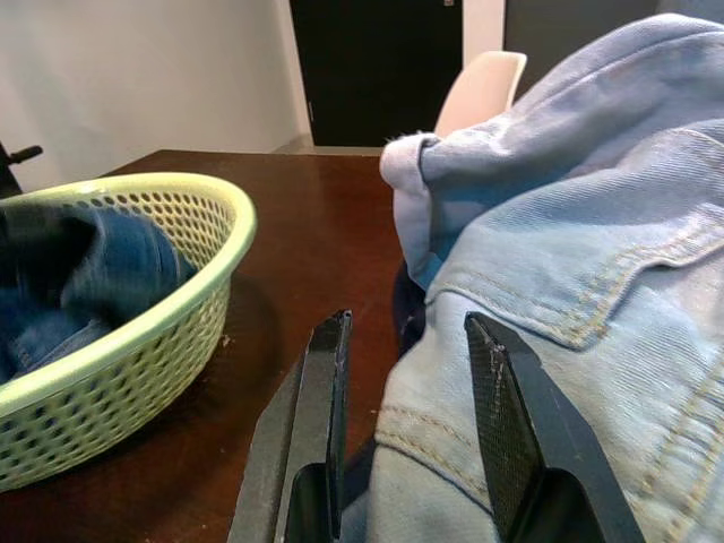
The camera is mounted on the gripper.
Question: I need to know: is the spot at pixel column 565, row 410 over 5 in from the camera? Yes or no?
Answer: No

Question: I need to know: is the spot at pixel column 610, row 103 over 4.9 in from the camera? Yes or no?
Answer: Yes

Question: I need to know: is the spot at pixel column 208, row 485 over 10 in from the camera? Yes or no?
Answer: No

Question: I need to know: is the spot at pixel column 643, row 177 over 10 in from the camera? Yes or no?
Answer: No

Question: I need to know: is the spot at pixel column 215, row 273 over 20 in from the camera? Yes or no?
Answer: No

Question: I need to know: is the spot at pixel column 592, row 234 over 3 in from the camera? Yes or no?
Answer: Yes

